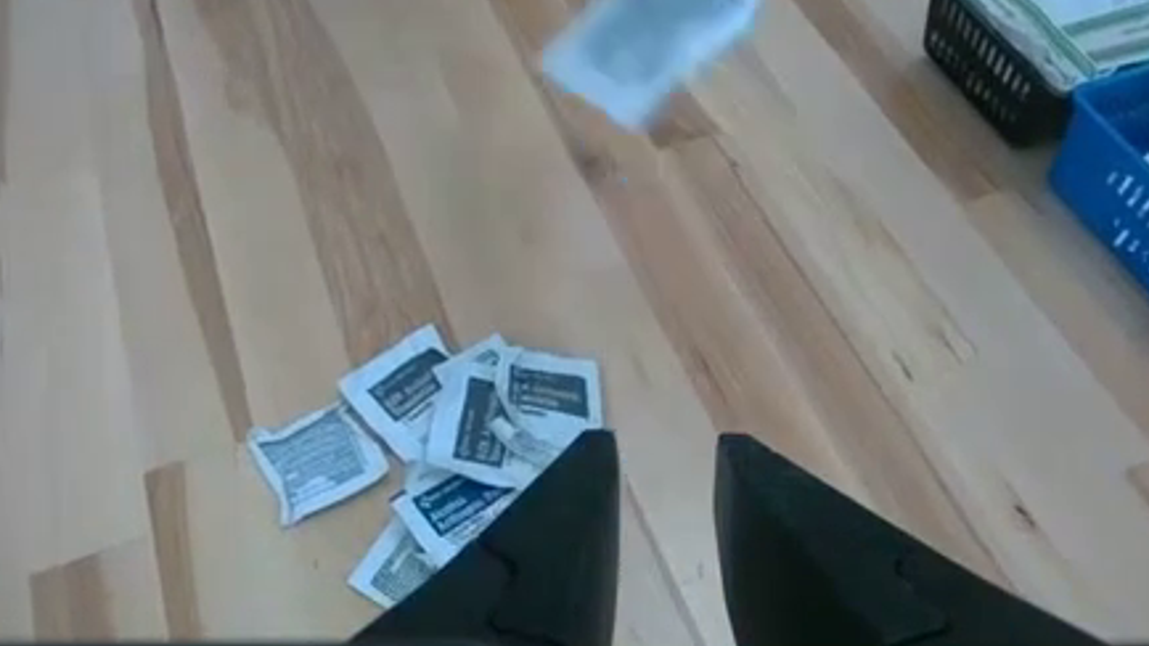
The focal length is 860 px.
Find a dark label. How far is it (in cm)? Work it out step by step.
Pixel: (406, 390)
Edge pixels: (385, 409), (442, 353)
Span in pixels = √((442 − 385)² + (409 − 353)²) = 80 px
True span ≈ 3.3 cm
Depth = focal length × true span ÷ span in pixels = 860 × 3.3 ÷ 80 = 35.5 cm
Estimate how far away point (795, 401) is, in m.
0.369
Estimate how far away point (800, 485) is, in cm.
8.8
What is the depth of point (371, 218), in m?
0.408
